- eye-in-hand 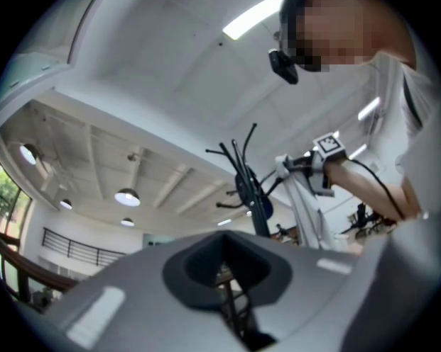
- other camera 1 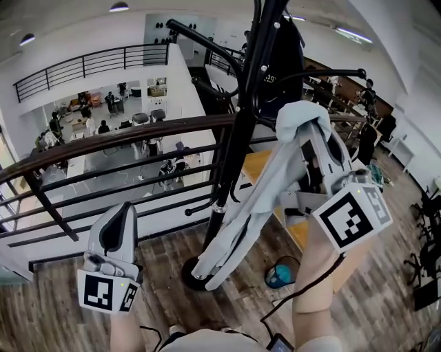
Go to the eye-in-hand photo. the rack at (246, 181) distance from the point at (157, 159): 10ft.
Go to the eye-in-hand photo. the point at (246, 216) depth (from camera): 20ft.
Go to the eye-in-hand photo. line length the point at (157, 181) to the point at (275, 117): 15ft.
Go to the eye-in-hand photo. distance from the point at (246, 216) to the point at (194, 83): 21ft.
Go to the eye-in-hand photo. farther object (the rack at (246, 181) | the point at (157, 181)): The point at (157, 181).
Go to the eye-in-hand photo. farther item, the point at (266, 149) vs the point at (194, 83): The point at (266, 149).
